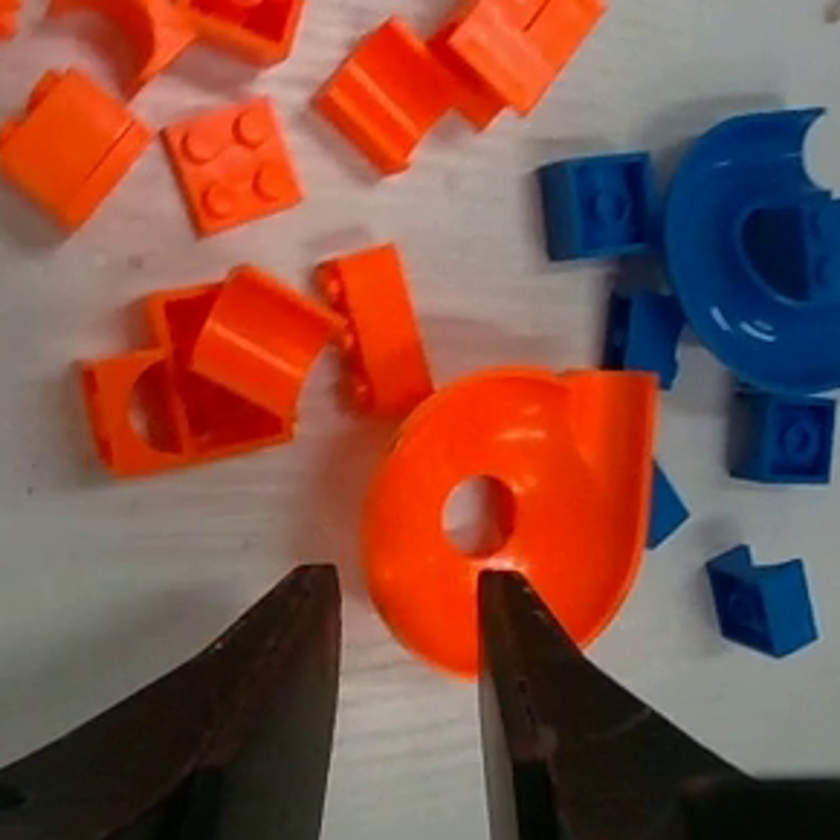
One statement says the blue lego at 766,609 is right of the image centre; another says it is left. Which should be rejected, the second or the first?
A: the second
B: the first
A
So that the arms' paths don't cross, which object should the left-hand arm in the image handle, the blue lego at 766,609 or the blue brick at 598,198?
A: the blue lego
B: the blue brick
B
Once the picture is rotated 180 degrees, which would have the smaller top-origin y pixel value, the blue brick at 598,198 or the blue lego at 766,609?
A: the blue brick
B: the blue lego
B
